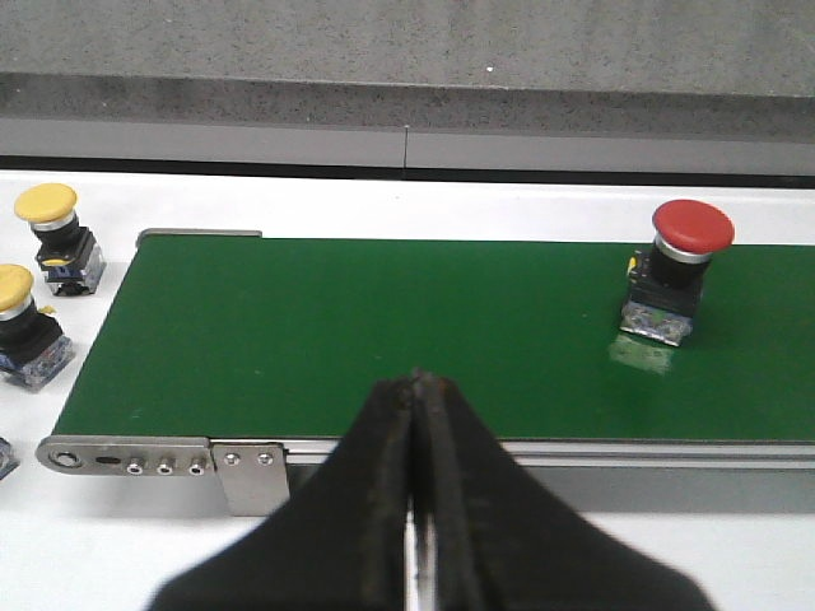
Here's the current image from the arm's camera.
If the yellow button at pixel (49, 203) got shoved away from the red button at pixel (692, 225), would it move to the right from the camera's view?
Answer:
no
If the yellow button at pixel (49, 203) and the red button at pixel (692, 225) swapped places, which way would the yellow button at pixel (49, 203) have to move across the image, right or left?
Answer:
right
